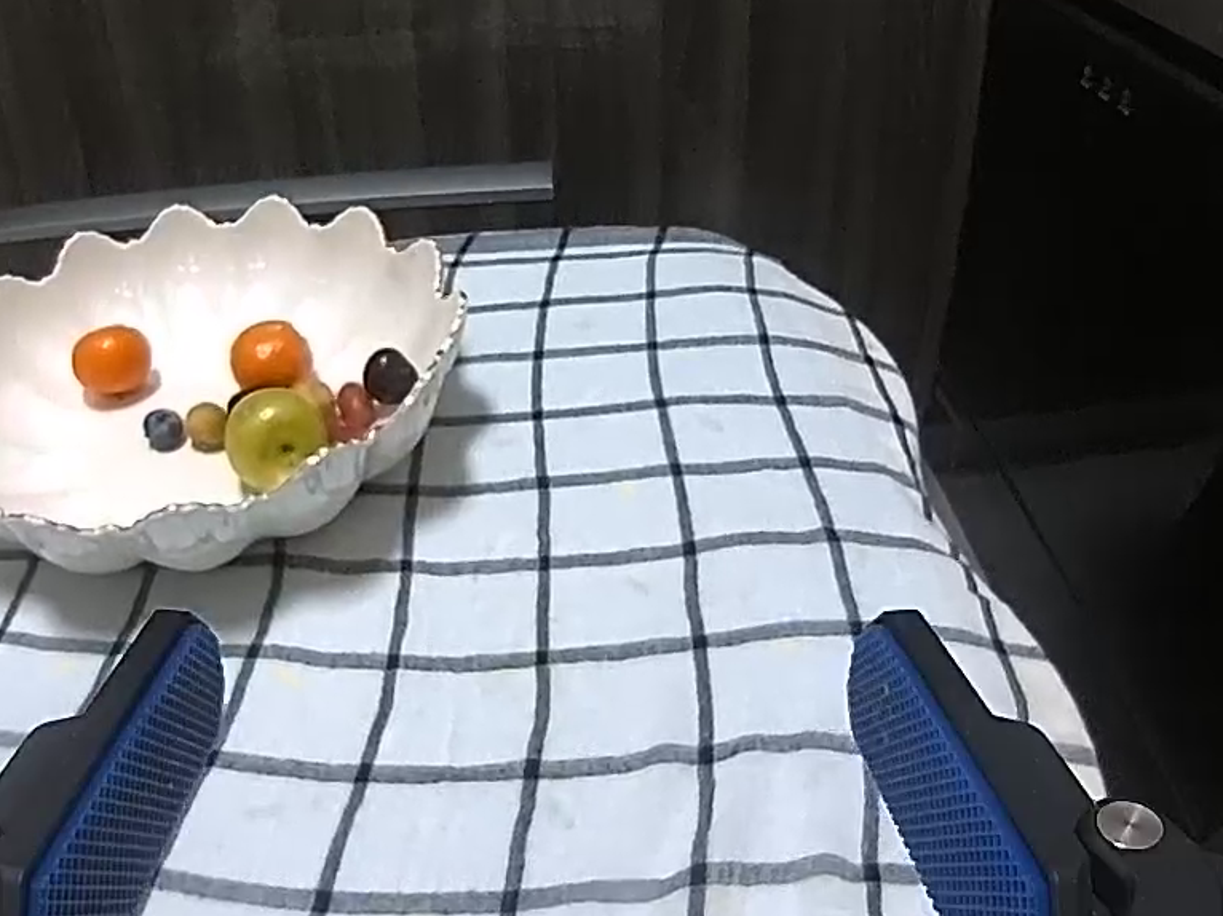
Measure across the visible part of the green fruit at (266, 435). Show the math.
True size ~ 4.6 cm
Edges: (231, 465), (310, 400)
Size in the image = sqrt((310 - 231)**2 + (465 - 400)**2) = 102 px
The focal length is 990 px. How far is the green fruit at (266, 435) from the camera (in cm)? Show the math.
Depth = focal length * true size / size in the image = 990 * 4.6 / 102 = 44.6 cm
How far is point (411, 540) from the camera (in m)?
0.43
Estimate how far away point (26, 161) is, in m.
0.86
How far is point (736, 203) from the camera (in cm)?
91.7
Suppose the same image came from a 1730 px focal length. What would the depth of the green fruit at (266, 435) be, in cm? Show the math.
Depth = focal length * true size / size in the image = 1730 * 4.6 / 102 = 78.0 cm
